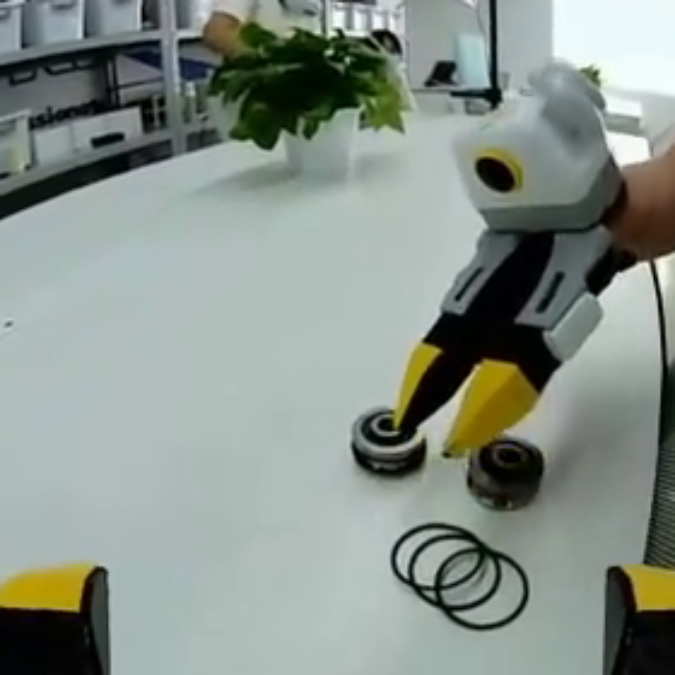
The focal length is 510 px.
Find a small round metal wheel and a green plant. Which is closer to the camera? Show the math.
Small round metal wheel: pixel (384, 452), depth ≈ 27.3 cm
Green plant: pixel (288, 85), depth ≈ 79.4 cm
Comparison: 27.3 < 79.4
Answer: small round metal wheel
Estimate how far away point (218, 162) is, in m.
1.130
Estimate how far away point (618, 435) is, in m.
0.300
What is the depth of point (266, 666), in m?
0.183
